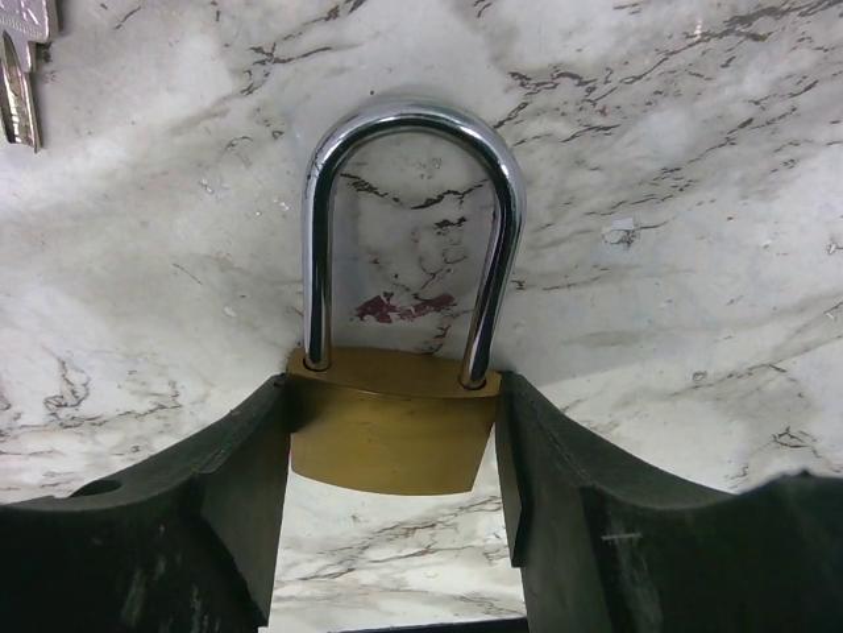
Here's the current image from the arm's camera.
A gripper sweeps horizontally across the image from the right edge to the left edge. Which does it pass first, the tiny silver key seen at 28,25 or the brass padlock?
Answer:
the brass padlock
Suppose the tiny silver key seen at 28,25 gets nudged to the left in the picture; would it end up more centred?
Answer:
no
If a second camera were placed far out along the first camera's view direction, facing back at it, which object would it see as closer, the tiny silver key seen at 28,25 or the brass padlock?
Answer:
the brass padlock
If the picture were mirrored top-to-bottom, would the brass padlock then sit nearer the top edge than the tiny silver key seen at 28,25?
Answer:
yes
